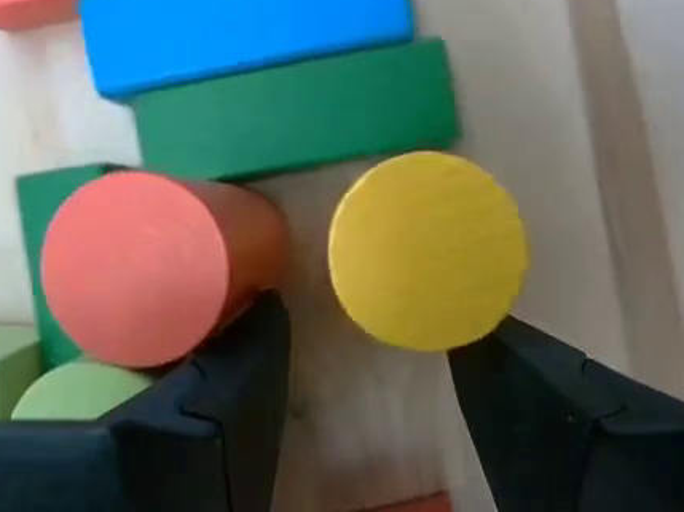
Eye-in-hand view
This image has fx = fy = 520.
After turning the image a quarter turn clockwise, would the upright yellow cylinder at column 428, row 251 sit above or below the green bar at column 300, row 107?

below

A curtain is lowered over the photo from its top edge. Which of the red cylinder at column 144, row 267 or the green bar at column 300, row 107 gets covered first?

the green bar

Would the red cylinder at column 144, row 267 survive a crop that discards the left half of the image?

no

Would a person facing the camera need to reach to their right to get the red cylinder at column 144, row 267?

yes

If the camera focused exactly on the blue bar at column 243, row 10, would the red cylinder at column 144, row 267 be blurred because it lies behind the focus or in front of the focus?

in front of the focus

To slide the green bar at column 300, row 107 away from the upright yellow cylinder at column 428, row 251, which way should I push it, right or left, from the camera's view?

left

